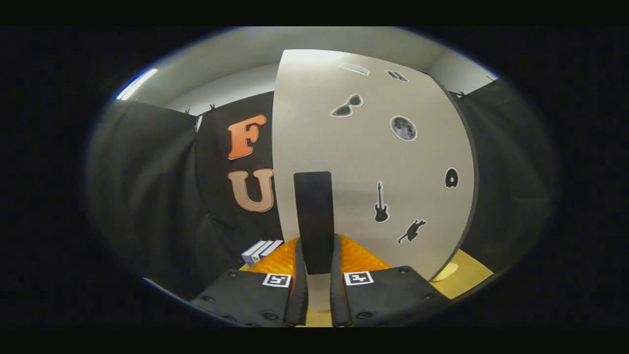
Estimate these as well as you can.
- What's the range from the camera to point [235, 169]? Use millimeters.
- About 916mm
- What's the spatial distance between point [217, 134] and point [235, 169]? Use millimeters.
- About 353mm
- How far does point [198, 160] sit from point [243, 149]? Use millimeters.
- About 452mm
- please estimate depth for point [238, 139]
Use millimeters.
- About 906mm
